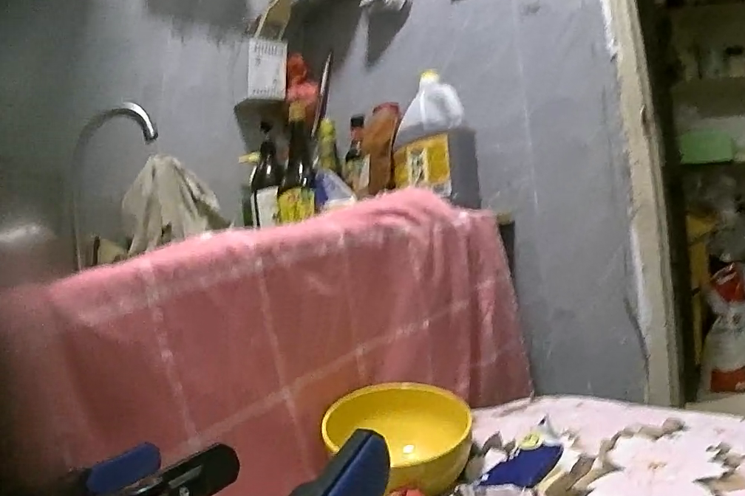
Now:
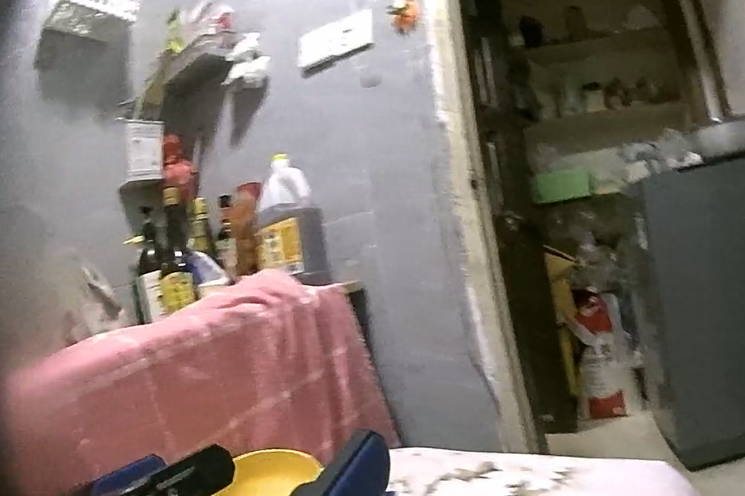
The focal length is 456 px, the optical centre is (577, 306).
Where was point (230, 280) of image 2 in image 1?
[360, 200]
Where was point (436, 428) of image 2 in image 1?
[581, 380]
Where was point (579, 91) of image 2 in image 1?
[722, 55]
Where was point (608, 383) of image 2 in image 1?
[735, 355]
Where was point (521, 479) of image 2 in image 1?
[720, 440]
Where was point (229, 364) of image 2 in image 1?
[364, 280]
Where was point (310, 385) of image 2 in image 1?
[452, 316]
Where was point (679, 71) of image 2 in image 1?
out of view
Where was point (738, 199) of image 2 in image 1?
out of view
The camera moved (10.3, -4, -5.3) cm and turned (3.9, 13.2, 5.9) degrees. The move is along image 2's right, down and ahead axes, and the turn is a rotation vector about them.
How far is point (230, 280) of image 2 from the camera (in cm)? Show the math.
Same point in image 1: (360, 200)
Lens distortion: too large to triangulate
Depth by eye ≈ 67.8 cm
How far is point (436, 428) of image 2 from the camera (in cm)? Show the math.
Same point in image 1: (581, 380)
Lens distortion: too large to triangulate
Depth by eye ≈ 84.2 cm
